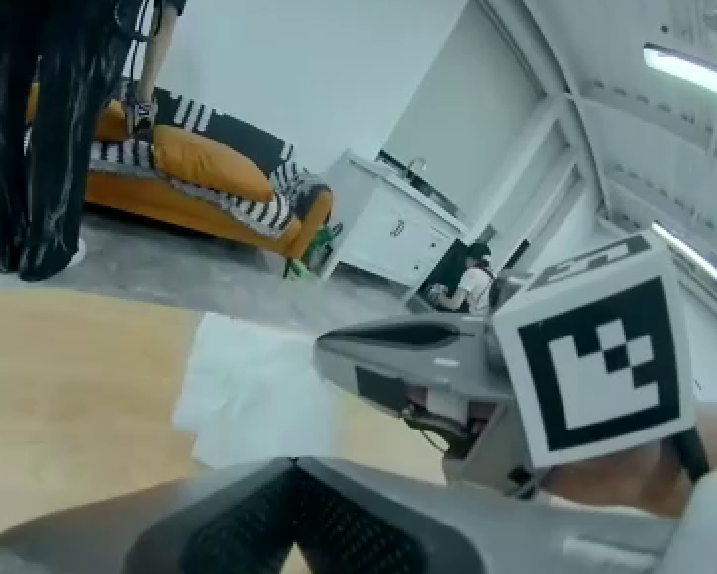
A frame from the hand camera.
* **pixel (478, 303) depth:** 1.99 m.
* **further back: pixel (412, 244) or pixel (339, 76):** Pixel (412, 244).
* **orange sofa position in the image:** (163, 202)
